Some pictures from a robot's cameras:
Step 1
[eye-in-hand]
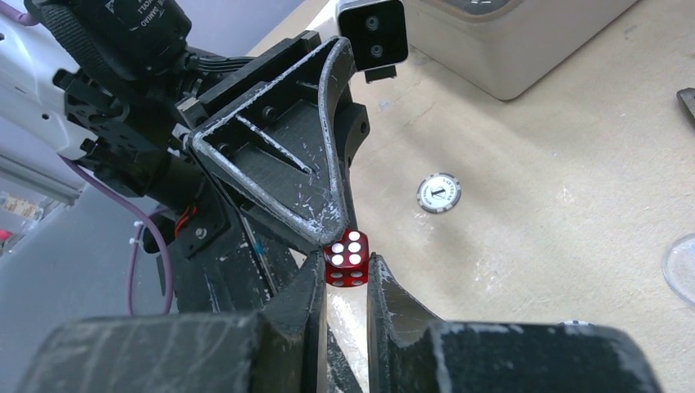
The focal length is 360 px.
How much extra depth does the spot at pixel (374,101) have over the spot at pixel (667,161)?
about 7 in
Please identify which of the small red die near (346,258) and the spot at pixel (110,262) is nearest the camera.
the small red die near (346,258)
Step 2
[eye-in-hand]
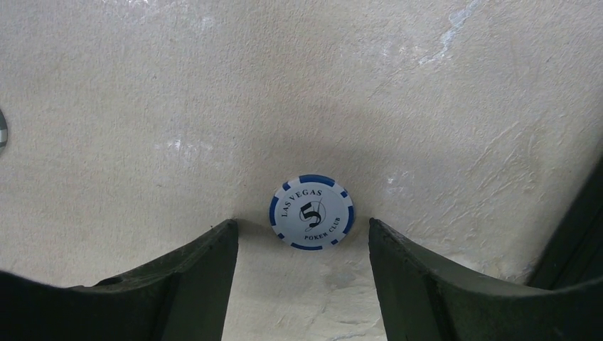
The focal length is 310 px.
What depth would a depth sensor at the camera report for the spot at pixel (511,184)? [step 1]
about 12 in
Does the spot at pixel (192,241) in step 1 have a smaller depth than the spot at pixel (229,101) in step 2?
no
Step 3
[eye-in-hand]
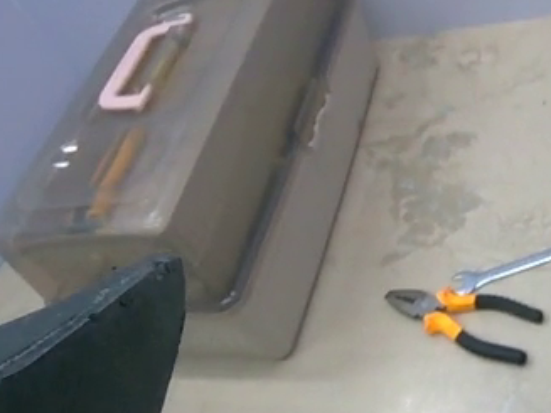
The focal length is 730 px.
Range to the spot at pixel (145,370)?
about 5 in
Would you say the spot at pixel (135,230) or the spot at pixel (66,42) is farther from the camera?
the spot at pixel (66,42)
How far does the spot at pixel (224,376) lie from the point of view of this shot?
about 28 in
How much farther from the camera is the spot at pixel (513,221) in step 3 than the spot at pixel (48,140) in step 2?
20 in
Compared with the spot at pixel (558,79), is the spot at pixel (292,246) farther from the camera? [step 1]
no
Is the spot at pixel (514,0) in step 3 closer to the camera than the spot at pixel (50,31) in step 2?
no
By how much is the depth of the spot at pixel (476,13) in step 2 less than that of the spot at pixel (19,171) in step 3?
39 in
